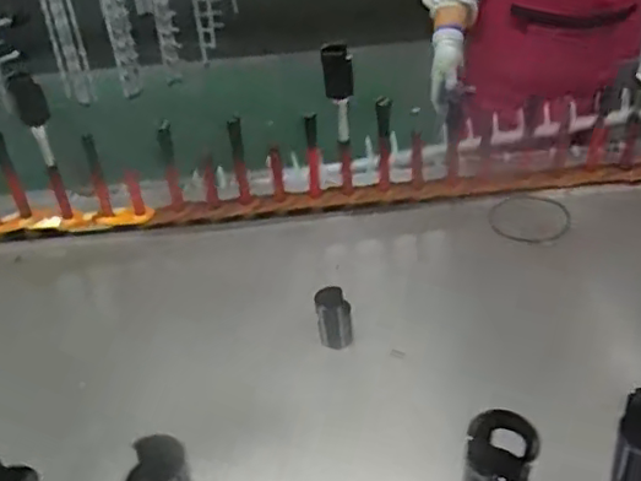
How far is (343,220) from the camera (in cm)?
107.0

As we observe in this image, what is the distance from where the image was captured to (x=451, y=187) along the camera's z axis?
3.539 ft

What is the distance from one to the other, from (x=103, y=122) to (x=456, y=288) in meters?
1.655

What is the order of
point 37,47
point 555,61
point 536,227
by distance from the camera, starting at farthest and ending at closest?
1. point 37,47
2. point 555,61
3. point 536,227

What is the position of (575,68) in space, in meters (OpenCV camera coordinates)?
(0.508, -0.343, 1.427)

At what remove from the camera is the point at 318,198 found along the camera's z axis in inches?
42.61

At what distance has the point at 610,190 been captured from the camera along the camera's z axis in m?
1.059

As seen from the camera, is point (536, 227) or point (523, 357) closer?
point (536, 227)

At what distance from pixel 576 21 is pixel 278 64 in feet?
4.809

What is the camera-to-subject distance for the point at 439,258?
1.120 meters

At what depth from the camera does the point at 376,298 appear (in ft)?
3.667

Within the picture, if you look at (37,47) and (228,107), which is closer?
(37,47)

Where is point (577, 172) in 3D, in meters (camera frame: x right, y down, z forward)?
(0.381, -0.101, 1.062)

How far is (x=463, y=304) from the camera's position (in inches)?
44.58

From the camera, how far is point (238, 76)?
2.606 m

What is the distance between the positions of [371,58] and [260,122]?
2.305 feet

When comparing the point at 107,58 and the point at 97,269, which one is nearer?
the point at 97,269

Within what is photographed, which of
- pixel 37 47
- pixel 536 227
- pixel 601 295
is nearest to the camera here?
pixel 536 227

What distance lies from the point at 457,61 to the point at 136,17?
126.3 centimetres

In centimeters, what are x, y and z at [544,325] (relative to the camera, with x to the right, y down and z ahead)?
(35.1, 13.3, 112.2)

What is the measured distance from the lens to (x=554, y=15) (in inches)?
54.99

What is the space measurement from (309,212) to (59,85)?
1578 mm

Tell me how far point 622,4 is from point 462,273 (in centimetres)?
65.3
